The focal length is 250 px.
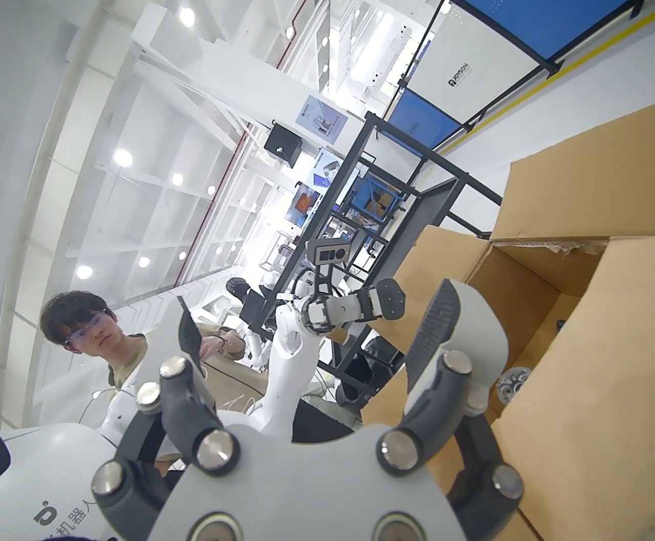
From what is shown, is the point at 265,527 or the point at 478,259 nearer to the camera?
the point at 265,527

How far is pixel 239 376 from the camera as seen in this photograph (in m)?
0.96

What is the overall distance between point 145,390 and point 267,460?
0.157 feet

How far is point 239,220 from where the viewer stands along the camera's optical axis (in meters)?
5.90

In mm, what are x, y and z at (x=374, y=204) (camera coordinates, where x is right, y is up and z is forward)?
(711, 926, 3310)

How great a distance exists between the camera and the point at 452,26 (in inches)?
76.24

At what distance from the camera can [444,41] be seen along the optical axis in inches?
82.86

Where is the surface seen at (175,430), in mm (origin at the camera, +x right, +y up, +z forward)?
(-37, -40, 63)

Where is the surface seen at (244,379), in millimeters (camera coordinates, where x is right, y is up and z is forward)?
(-297, -407, 957)

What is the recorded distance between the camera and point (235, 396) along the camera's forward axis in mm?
881

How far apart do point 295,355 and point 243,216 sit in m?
5.90

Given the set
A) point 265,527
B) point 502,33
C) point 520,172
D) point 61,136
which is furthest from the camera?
point 61,136

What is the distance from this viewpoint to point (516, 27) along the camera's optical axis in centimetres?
167.9

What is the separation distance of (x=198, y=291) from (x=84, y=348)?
5134mm

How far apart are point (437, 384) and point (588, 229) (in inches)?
11.11

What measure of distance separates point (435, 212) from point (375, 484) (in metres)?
0.86

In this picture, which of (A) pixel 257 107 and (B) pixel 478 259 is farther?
(A) pixel 257 107

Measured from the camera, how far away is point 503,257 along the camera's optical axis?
1.251 feet

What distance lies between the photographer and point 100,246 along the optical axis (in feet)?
12.21

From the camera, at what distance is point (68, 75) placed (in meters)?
2.59

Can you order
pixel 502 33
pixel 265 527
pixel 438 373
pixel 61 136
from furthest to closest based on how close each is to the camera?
pixel 61 136
pixel 502 33
pixel 438 373
pixel 265 527

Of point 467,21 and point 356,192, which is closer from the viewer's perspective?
point 467,21

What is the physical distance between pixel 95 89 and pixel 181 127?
52.87 inches
